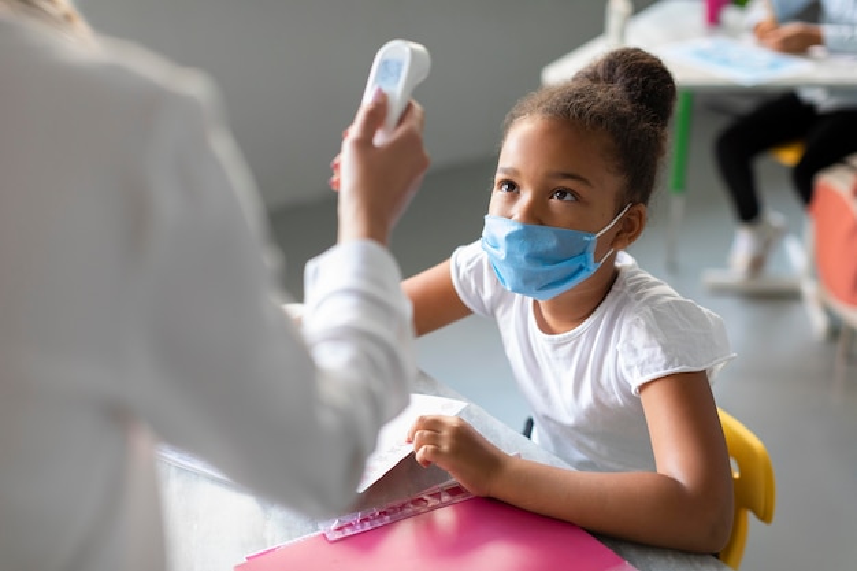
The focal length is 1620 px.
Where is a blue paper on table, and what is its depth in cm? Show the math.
Pixel: (737, 59)
Endpoints: (659, 49), (811, 67)
Span in the image = √((811 − 659)² + (67 − 49)²) = 153 px
Real span ≈ 27.6 cm
Distance from the camera = focal length × real span ÷ span in the image = 1620 × 27.6 ÷ 153 = 292.2 cm
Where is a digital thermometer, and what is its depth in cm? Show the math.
Pixel: (397, 75)
Endpoints: (384, 130), (410, 41)
Span in the image = √((410 − 384)² + (130 − 41)²) = 93 px
Real span ≈ 7.7 cm
Distance from the camera = focal length × real span ÷ span in the image = 1620 × 7.7 ÷ 93 = 134.1 cm
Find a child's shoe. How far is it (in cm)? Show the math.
Pixel: (756, 244)
Endpoints: (735, 274), (778, 212)
Span in the image = √((778 − 735)² + (274 − 212)²) = 75 px
Real span ≈ 14.6 cm
Distance from the camera = focal length × real span ÷ span in the image = 1620 × 14.6 ÷ 75 = 315.4 cm
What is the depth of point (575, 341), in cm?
164.1
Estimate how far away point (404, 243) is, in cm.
333.7
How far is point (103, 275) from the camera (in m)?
1.003
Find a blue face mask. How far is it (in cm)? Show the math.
Pixel: (541, 255)
Endpoints: (482, 248), (607, 258)
Span in the image = √((607 − 482)² + (258 − 248)²) = 125 px
Real span ≈ 12.4 cm
Distance from the camera = focal length × real span ÷ span in the image = 1620 × 12.4 ÷ 125 = 160.7 cm
